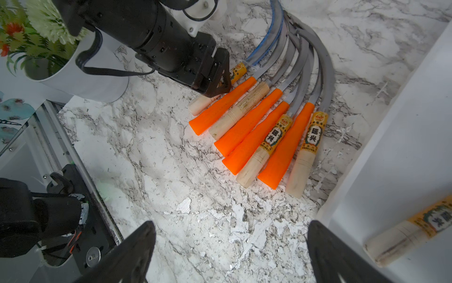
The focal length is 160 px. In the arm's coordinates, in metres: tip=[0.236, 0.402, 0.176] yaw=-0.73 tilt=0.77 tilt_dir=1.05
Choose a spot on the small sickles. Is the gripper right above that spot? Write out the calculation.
Small sickles: at (256, 123)
Where the gripper would land: (248, 205)
Offset right in the image ≈ 0.019 m
Offset up in the image ≈ 0.126 m
Image right, in the arm's axes = (cos(yaw), sin(yaw)) = (cos(-0.73), sin(-0.73)) = (0.745, -0.667)
Image up, in the arm's axes = (-sin(yaw), cos(yaw)) = (0.667, 0.745)
Move = offset right · image right + offset up · image up = 0.019 · (0.745, -0.667) + 0.126 · (0.667, 0.745) = (0.098, 0.081) m
Goal = tip + move = (0.236, 0.402) + (0.098, 0.081) = (0.334, 0.483) m
Distance to move = √(0.098² + 0.081²) = 0.127 m
Lined up (within 0.02 m)? 0.127 ≥ 0.02, so no
